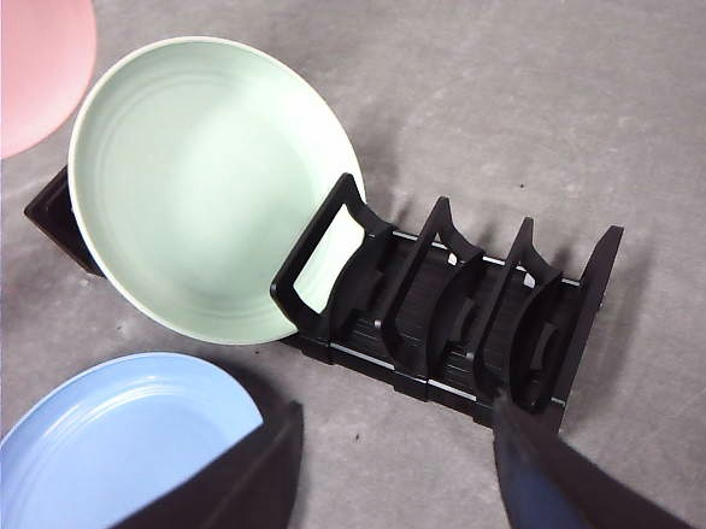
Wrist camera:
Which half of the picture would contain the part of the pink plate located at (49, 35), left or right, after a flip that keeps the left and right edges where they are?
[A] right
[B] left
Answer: B
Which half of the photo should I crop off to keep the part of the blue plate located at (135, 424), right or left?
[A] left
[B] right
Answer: B
